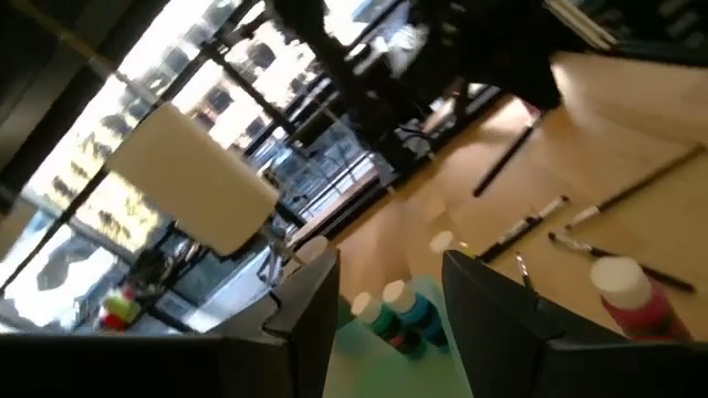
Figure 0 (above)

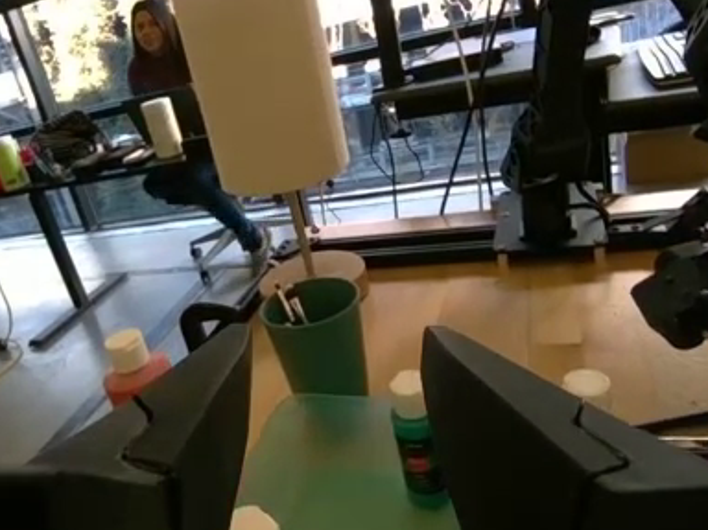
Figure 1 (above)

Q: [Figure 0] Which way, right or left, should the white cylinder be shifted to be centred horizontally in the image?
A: left
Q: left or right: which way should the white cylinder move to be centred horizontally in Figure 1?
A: right
